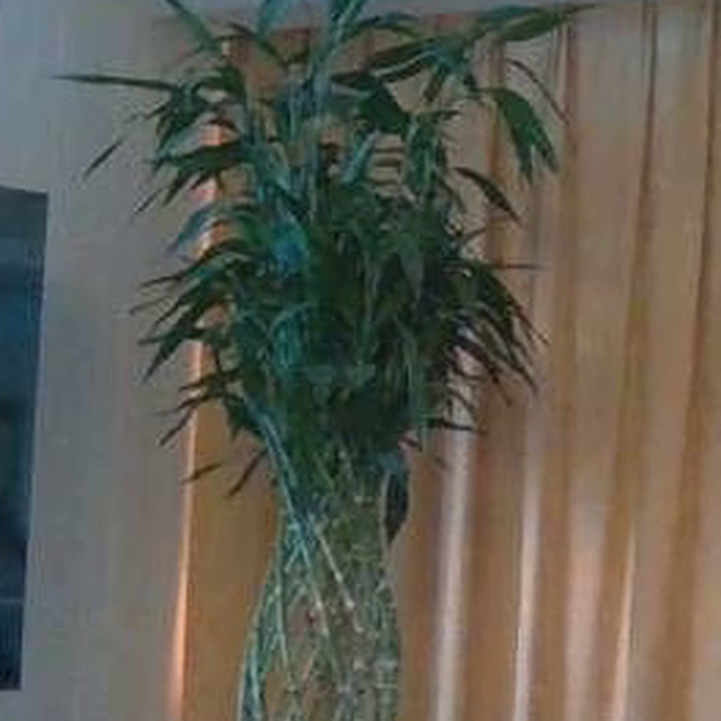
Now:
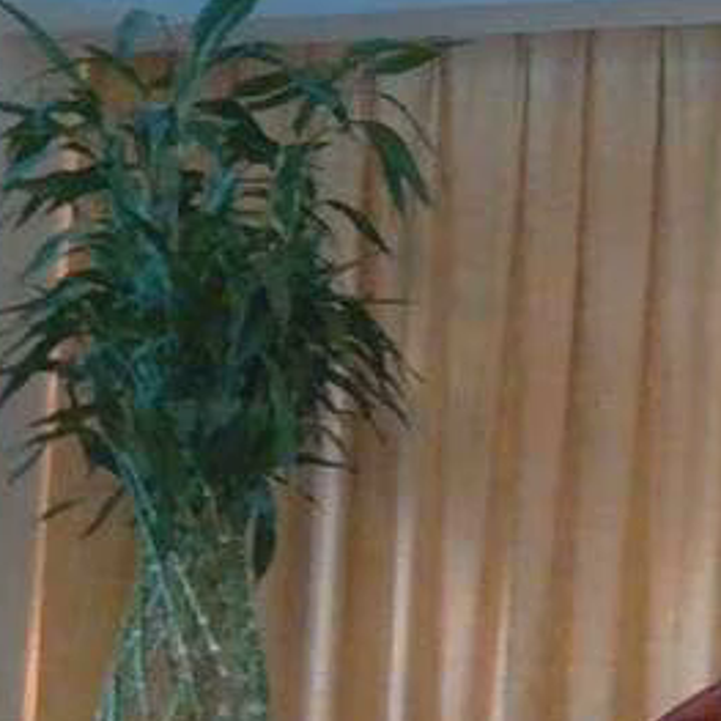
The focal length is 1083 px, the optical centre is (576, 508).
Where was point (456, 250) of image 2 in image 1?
[583, 216]
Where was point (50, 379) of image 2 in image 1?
[196, 347]
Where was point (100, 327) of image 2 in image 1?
[242, 296]
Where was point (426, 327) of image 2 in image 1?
[553, 293]
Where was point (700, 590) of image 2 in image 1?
out of view
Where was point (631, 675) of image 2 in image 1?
out of view
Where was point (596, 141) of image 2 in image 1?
out of view
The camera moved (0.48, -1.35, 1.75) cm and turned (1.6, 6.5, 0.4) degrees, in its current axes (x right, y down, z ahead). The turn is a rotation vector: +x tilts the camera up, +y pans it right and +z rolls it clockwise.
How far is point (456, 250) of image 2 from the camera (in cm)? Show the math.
Same point in image 1: (583, 216)
Lens distortion: small
With the camera's turn undone = (583, 216) rotated by (-1.6, -6.5, -0.4) degrees = (458, 247)
Shift in y = 247 - 250 = -3 px, too small to triangulate
Estimated depth ≈ 265.2 cm
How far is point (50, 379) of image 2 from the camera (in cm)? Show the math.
Same point in image 1: (196, 347)
Lens distortion: small
With the camera's turn undone = (196, 347) rotated by (-1.6, -6.5, -0.4) degrees = (52, 374)
Shift in y = 374 - 379 = -5 px, too small to triangulate
Estimated depth ≈ 271.5 cm
